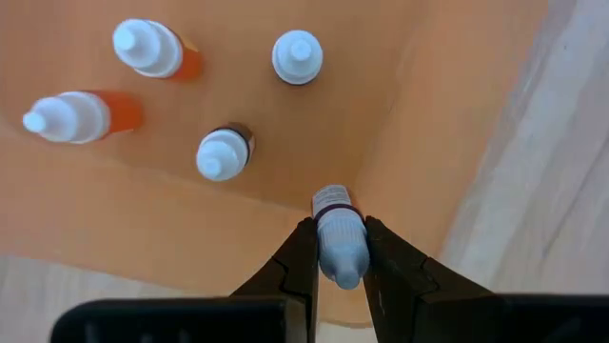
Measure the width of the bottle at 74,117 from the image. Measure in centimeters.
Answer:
2 cm, roughly.
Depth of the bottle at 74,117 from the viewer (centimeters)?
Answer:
Maybe 10 cm.
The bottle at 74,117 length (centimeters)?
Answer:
I'd put the bottle at 74,117 at 5 cm.
